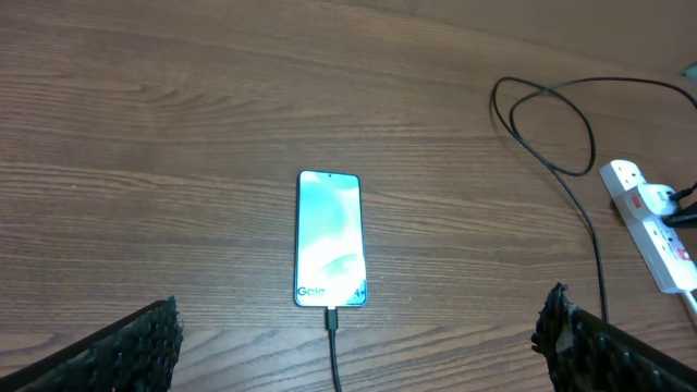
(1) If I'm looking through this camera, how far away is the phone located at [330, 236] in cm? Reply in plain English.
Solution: The phone located at [330, 236] sits about 39.3 cm away.
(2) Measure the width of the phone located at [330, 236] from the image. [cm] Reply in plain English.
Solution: 7.3 cm
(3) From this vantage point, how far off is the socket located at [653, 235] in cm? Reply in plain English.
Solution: Around 50.2 cm.
